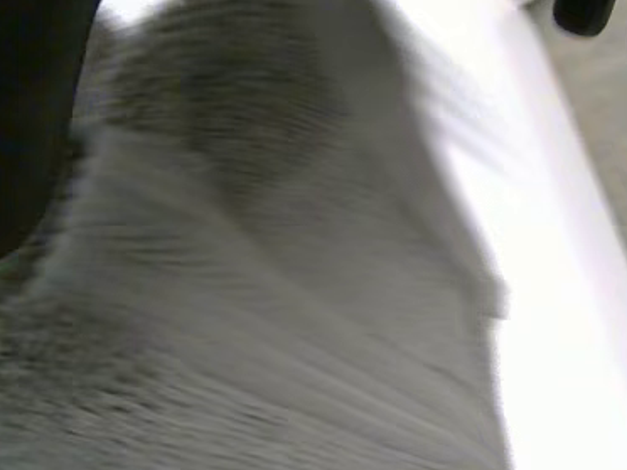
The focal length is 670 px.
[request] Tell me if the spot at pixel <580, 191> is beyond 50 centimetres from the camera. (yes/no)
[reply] Yes
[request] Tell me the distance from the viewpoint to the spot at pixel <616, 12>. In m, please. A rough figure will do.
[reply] 0.74
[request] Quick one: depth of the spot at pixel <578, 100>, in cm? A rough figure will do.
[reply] 74
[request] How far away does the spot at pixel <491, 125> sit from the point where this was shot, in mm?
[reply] 517
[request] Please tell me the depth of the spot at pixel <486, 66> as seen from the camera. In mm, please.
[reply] 573
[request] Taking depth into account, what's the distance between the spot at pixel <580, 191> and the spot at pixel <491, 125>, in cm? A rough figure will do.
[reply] 17
